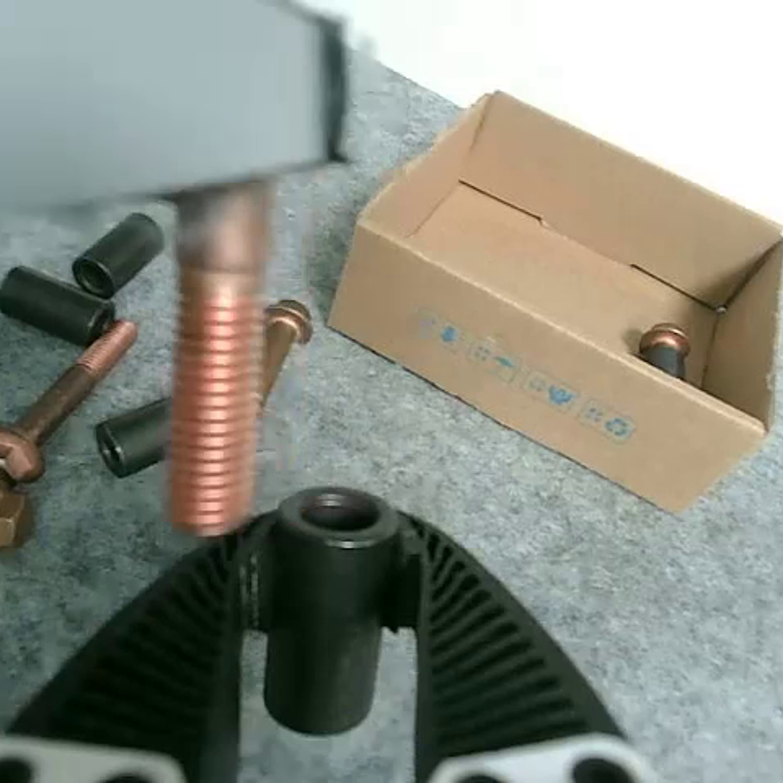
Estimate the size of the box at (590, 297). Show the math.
Real size ≈ 15.7 cm
Opposite edges: (385, 189), (772, 393)
Apparent size = √((772 − 385)² + (393 − 189)²) = 437 px
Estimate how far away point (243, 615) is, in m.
0.106
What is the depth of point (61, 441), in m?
0.223
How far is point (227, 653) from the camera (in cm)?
9.3
